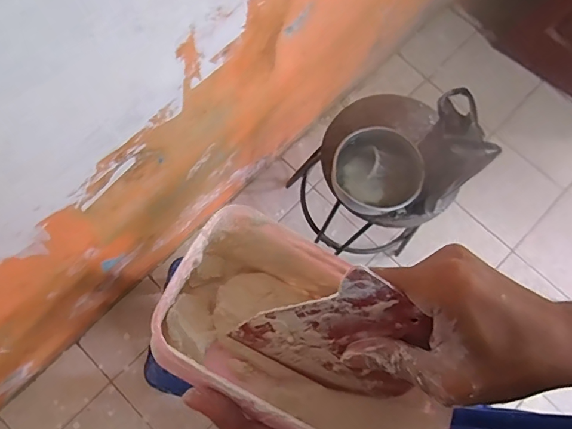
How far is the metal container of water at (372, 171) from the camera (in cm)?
94.8
